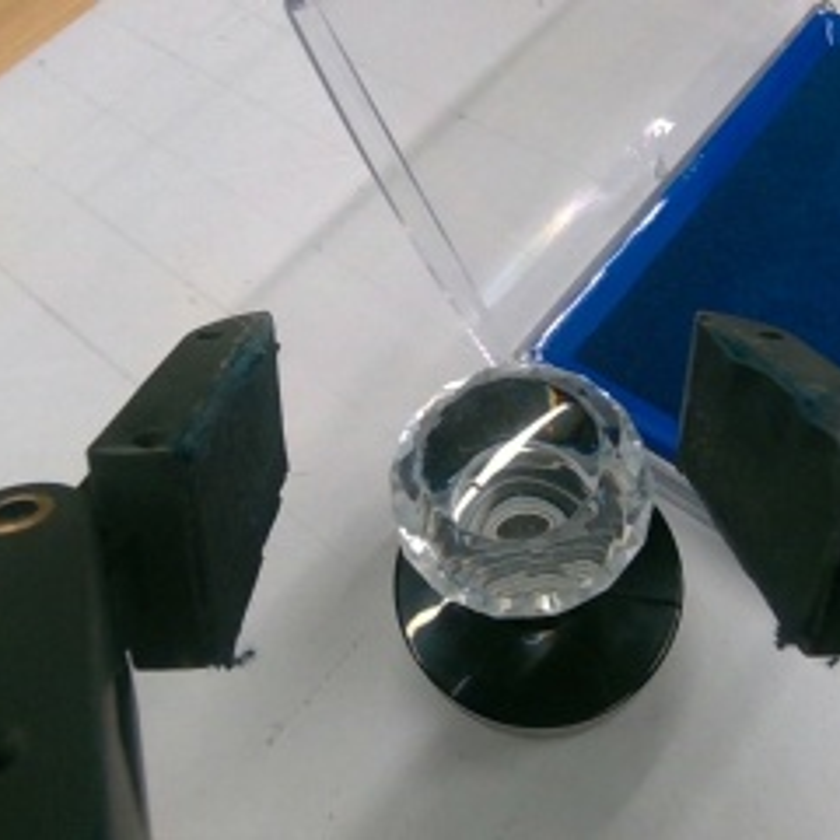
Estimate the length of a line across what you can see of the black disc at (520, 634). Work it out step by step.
Real size ≈ 4.7 cm
Edges: (414, 652), (680, 608)
Size in the image = √((680 − 414)² + (652 − 608)²) = 270 px
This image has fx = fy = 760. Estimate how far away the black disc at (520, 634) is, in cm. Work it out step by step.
Depth = focal length × real size ÷ size in the image = 760 × 4.7 ÷ 270 = 13.2 cm
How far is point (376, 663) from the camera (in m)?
0.157
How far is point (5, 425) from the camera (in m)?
0.198
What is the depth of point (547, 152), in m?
0.214
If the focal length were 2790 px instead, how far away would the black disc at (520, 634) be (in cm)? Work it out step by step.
Depth = focal length × real size ÷ size in the image = 2790 × 4.7 ÷ 270 = 48.6 cm
